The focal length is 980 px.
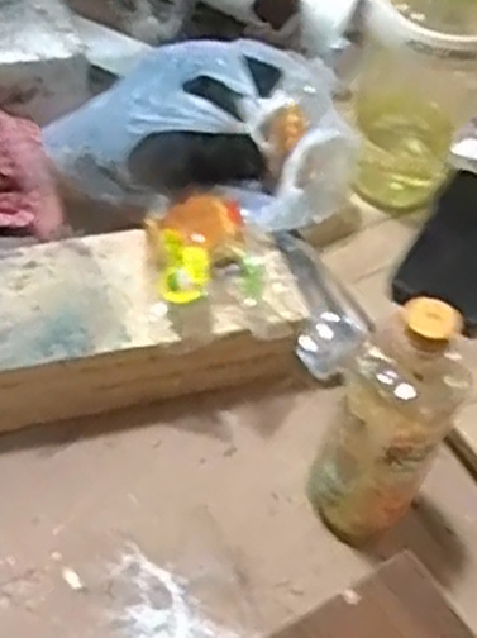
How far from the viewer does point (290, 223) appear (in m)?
0.769

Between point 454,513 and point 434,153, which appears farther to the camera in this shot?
point 434,153

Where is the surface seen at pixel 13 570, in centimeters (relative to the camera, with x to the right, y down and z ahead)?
(-14.6, 16.3, 63.0)

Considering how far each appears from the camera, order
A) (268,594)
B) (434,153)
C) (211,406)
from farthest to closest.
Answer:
(434,153) → (211,406) → (268,594)

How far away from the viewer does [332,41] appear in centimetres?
97.5

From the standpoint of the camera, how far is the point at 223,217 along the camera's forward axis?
0.729 m

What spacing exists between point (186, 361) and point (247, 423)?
0.082 metres

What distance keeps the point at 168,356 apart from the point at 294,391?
126 millimetres

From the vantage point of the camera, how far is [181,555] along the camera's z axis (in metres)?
0.681

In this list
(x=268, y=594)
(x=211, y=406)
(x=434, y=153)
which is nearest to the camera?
(x=268, y=594)

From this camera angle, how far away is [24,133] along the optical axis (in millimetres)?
821

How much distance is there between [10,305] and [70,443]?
0.361ft

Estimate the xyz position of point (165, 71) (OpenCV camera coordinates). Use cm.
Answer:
(-5.8, -19.6, 77.5)

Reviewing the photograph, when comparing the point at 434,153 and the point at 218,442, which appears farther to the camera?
the point at 434,153

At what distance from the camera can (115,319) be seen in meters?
0.687

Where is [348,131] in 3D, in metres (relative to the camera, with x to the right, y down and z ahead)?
(0.088, -0.151, 0.796)

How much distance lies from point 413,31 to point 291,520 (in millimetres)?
365

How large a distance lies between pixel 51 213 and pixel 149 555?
0.305m

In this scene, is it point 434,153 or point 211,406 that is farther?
point 434,153

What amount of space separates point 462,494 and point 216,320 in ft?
0.713

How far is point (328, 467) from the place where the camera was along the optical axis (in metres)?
0.677

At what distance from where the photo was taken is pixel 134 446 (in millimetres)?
717

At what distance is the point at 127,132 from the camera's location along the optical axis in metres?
0.717
